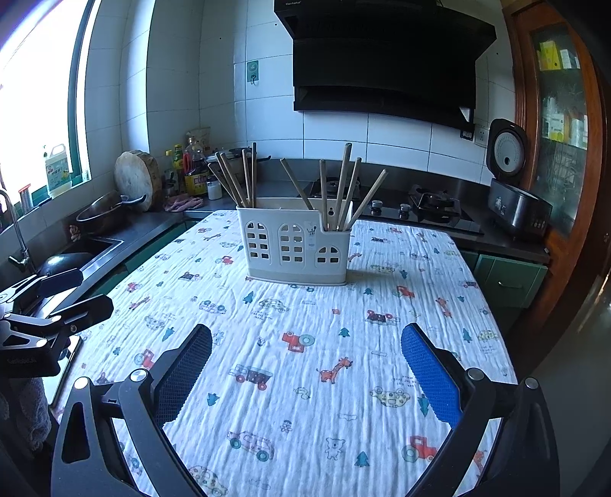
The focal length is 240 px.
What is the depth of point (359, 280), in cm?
43.9
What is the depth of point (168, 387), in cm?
6.6
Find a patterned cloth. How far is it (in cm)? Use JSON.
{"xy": [306, 399], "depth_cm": 24.1}
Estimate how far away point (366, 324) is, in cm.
34.4
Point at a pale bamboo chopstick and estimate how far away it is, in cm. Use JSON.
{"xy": [359, 211], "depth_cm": 34.8}
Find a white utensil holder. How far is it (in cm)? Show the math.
Position in the image: (287, 246)
Opposite edges: (242, 238), (349, 243)
Apparent span = √((349 − 242)² + (243 − 238)²) = 107 px
Physical span ≈ 18.6 cm
Distance = focal length × physical span / apparent span = 240 × 18.6 / 107 = 41.7 cm
